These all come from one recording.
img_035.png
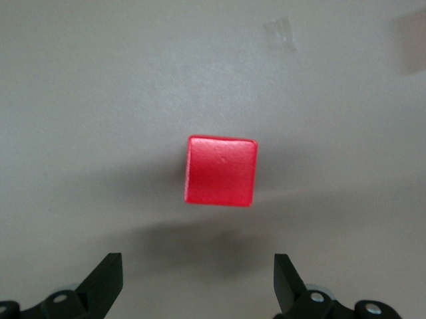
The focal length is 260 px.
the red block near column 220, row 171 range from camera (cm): 18.2
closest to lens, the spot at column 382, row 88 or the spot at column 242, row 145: spot at column 242, row 145
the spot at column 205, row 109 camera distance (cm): 22.4
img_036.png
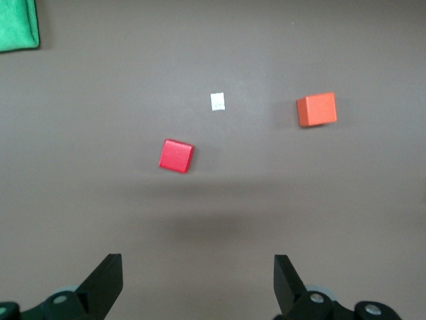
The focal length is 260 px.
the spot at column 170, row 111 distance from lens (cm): 48.0
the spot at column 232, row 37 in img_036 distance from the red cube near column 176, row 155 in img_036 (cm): 23.7
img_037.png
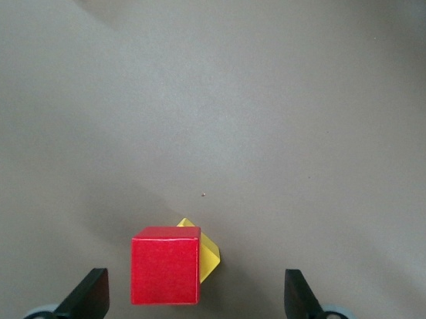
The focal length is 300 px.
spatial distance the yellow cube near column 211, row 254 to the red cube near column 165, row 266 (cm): 6.3
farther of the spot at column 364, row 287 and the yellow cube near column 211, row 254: spot at column 364, row 287
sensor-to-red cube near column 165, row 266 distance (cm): 21.2
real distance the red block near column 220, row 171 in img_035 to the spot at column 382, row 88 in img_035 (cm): 17.0
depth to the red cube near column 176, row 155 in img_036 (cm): 44.3
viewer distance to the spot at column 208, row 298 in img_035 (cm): 24.5
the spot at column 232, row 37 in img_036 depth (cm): 46.8
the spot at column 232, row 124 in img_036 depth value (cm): 48.4
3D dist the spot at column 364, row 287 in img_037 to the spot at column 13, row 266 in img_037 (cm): 37.4
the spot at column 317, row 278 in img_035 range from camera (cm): 24.8
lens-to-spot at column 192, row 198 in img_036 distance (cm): 49.8
